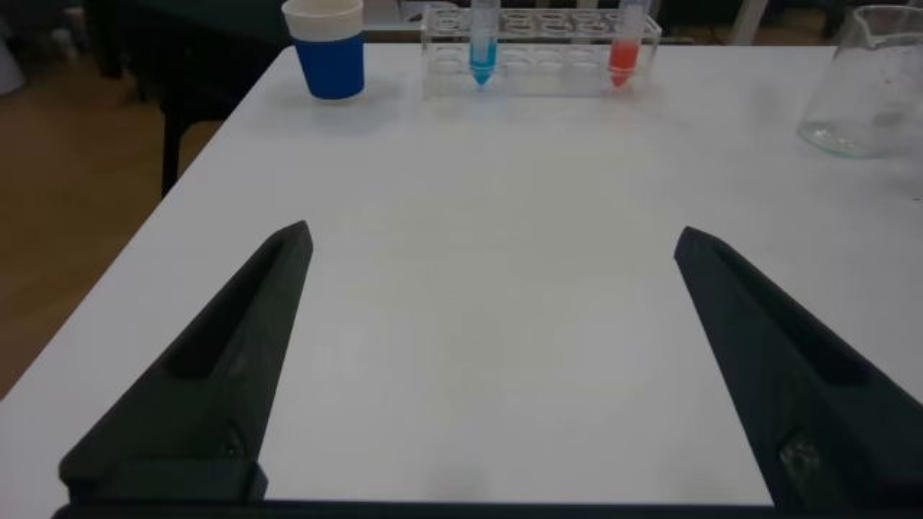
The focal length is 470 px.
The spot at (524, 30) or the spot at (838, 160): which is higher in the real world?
The spot at (524, 30).

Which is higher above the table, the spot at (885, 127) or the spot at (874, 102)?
The spot at (874, 102).

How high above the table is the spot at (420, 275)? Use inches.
0.0 inches.

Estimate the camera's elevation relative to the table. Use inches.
8.9 inches.

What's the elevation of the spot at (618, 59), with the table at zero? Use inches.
1.6 inches.

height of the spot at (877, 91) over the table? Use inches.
2.4 inches.

